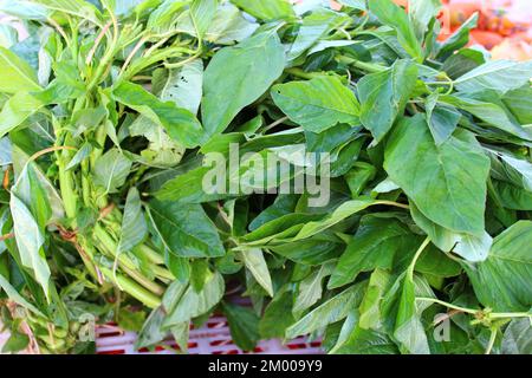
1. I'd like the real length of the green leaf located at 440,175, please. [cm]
Roughly 11.1 cm
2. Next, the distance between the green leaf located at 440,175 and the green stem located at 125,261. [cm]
Roughly 32.8 cm
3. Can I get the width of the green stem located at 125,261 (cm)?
Roughly 1.0 cm
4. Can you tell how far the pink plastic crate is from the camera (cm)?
Roughly 113.3 cm
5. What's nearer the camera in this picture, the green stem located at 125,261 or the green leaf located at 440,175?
The green leaf
